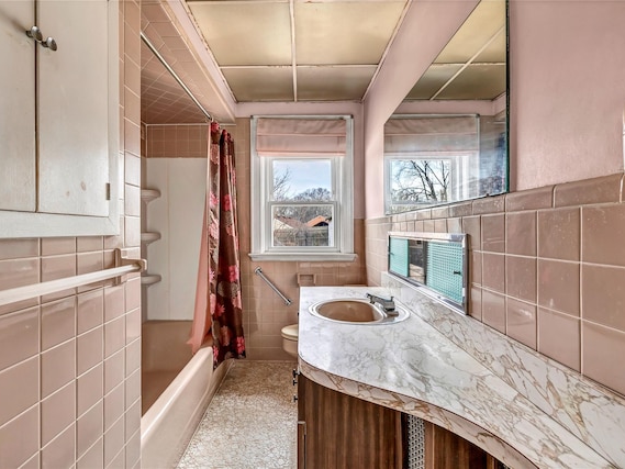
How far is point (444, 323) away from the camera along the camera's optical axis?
1.14m

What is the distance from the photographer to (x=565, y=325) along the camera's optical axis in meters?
0.65

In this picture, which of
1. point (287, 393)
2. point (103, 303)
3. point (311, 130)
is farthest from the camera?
point (311, 130)

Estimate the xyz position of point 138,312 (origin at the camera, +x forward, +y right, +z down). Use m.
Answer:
(1.09, -0.65, 0.29)

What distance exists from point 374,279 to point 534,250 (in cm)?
163

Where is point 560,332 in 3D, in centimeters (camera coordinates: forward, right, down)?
(66, 52, 20)

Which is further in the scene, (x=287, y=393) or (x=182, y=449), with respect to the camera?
(x=287, y=393)

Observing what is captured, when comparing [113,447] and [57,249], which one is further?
[113,447]

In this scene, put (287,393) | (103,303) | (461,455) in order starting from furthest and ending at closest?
(287,393) → (103,303) → (461,455)

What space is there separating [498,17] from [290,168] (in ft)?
6.39

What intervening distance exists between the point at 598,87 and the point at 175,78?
80.0 inches

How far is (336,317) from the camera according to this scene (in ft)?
5.43

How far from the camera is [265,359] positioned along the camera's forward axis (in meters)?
2.64

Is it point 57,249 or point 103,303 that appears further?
point 103,303

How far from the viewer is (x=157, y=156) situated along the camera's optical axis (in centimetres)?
263

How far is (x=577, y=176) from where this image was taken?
65 centimetres

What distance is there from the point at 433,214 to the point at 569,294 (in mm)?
692

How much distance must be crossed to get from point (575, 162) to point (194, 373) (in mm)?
1909

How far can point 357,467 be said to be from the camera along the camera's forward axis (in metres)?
0.87

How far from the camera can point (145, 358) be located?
2.39 metres

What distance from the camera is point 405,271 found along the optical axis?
1603mm

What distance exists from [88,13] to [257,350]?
245 centimetres

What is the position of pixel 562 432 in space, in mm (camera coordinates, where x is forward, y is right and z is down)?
(619, 490, 388)
